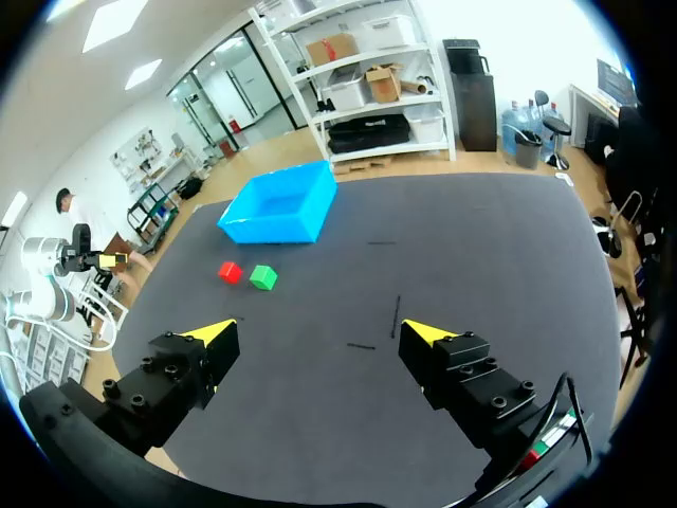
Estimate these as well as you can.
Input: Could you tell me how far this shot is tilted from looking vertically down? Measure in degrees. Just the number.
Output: 44
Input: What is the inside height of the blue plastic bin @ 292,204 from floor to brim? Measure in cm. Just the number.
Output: 7.2
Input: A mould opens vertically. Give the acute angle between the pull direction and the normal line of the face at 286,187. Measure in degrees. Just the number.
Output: 84
